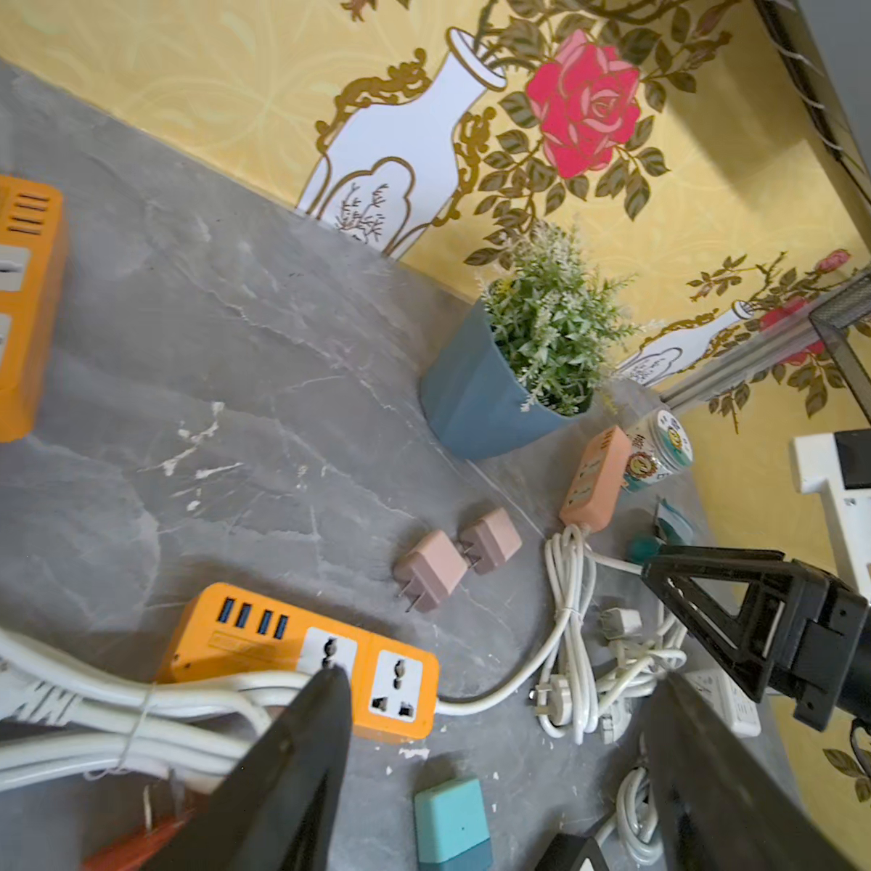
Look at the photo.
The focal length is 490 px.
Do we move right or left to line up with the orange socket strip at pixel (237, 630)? Left
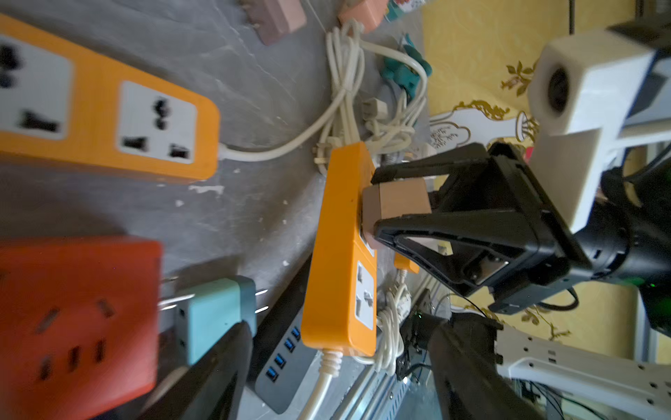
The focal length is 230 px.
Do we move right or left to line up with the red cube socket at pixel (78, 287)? Left
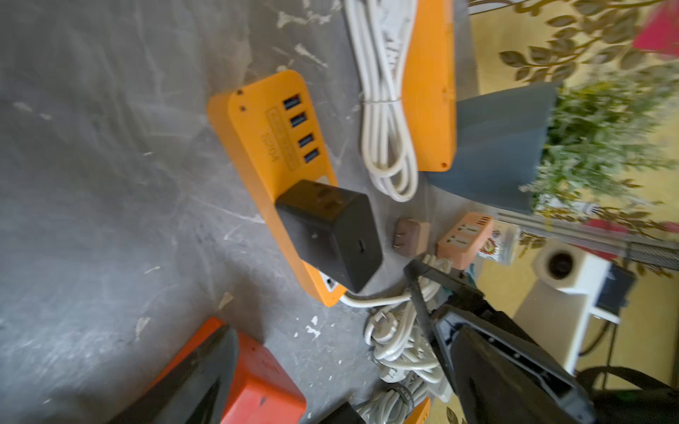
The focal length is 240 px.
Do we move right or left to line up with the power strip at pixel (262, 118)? Left
